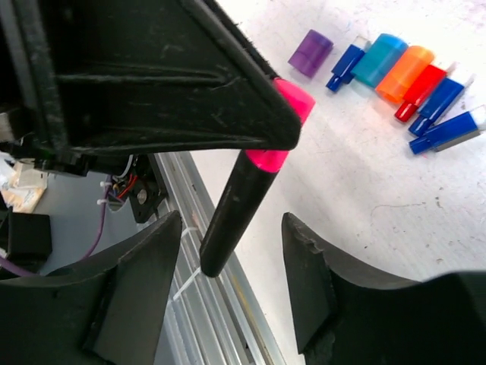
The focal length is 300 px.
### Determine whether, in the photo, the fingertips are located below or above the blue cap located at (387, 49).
Below

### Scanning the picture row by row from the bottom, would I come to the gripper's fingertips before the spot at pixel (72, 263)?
No

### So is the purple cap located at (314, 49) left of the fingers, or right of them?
Right

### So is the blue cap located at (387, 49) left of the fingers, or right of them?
Right

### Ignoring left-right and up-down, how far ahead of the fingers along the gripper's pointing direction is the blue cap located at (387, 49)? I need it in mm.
108 mm

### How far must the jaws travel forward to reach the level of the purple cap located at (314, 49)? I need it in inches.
5.9 in

